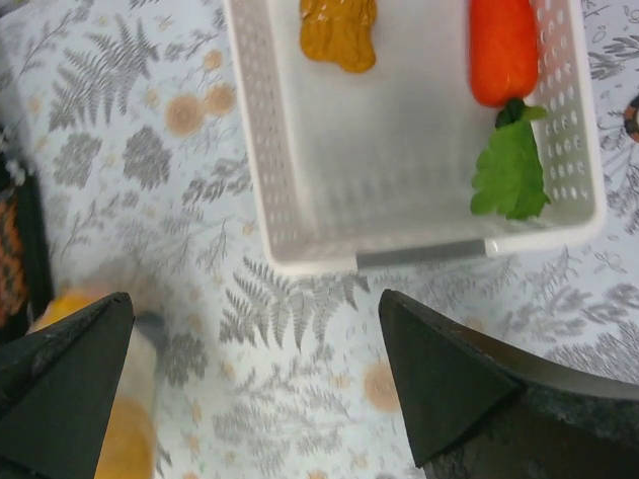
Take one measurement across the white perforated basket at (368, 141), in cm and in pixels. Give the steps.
True span ≈ 20.9 cm
Edge pixels: (247, 139), (592, 103)
Span in the image = √((592 - 247)² + (139 - 103)²) = 347 px
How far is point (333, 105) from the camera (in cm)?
37.2
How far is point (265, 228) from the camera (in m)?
0.32
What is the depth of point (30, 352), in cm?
9.1
